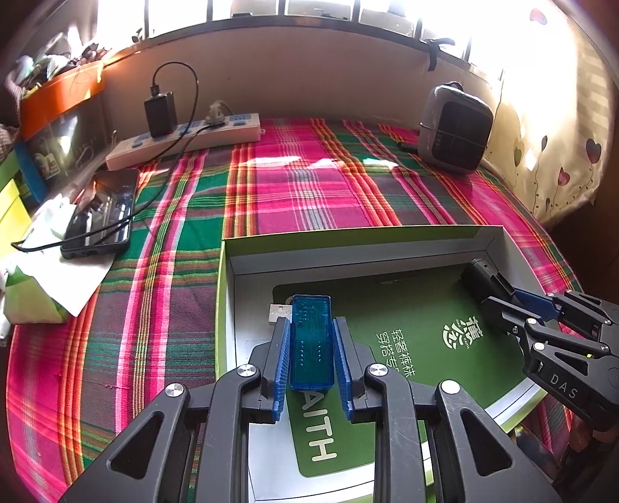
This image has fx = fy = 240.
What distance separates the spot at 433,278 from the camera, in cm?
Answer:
Roughly 16.9 cm
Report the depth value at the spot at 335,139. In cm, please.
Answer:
Roughly 33.1 cm
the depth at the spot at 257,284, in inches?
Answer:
Roughly 6.1 in
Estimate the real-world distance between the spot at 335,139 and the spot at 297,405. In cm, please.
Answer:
Roughly 34.9 cm
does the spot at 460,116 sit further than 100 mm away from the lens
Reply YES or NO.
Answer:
YES
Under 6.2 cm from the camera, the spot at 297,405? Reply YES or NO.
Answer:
NO
